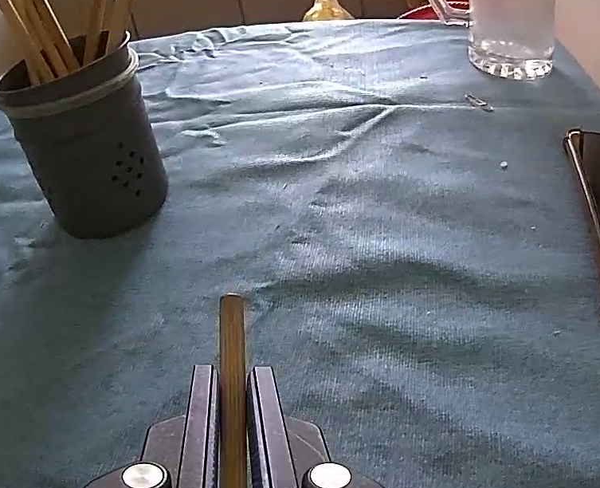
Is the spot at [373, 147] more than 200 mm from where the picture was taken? yes
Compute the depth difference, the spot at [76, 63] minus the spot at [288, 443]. approx. 165 mm
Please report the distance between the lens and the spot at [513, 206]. approx. 257 mm
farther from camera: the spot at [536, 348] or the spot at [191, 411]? the spot at [536, 348]
